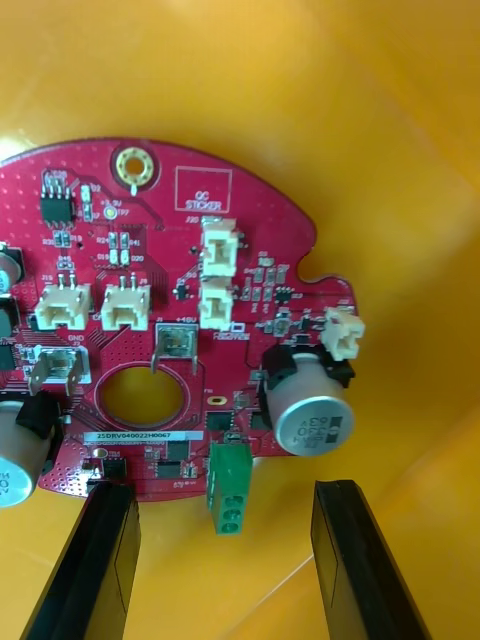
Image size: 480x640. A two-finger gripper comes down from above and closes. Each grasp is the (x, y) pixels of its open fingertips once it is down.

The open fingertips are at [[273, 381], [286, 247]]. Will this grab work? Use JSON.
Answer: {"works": false, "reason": "misses"}

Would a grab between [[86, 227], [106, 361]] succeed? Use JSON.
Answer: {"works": true}

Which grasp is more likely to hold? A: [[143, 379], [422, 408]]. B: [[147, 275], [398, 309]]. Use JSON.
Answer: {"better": "A", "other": "slips"}

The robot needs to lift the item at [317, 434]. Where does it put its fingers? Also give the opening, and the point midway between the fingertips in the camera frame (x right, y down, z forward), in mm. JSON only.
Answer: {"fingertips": [[187, 365], [403, 386]], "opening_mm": 50, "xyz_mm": [15, 14, 84]}

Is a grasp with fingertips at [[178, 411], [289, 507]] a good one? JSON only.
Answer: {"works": true}

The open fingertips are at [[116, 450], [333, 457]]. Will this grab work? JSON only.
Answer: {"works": true}

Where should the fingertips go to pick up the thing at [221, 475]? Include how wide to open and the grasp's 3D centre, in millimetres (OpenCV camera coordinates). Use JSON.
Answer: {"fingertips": [[164, 475], [287, 471]], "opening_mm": 31, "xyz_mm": [-1, 41, 98]}

